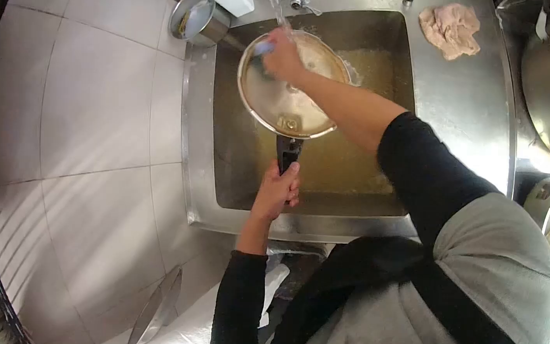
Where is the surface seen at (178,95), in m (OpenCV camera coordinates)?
(-0.285, -0.218, 0.634)

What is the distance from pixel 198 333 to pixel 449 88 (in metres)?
0.78

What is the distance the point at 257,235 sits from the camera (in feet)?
1.44

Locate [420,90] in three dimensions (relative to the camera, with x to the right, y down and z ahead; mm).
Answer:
(326, -188, 449)

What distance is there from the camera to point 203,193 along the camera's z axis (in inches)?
26.48

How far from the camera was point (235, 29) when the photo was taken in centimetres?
61.1

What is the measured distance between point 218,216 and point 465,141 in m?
0.67

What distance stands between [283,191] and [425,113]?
0.36 m

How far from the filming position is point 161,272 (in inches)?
22.21

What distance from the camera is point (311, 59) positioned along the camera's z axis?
556 millimetres

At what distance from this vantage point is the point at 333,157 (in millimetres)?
803

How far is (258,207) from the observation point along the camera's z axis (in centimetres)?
44.8

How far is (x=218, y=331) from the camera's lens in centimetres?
35.6

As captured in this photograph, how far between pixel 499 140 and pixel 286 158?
1.725ft

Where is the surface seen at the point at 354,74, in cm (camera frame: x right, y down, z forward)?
(19.5, -24.7, 54.8)

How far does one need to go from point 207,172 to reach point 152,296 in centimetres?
38.3

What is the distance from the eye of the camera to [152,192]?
55.9 centimetres
